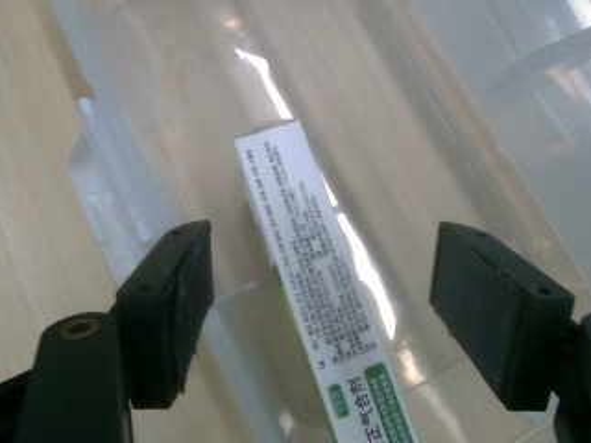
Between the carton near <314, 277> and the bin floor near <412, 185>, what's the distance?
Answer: About 5.5 inches, straight-line.
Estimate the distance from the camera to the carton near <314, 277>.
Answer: It's about 5.8 inches away.
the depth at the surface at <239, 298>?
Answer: 9.5 inches from the camera.
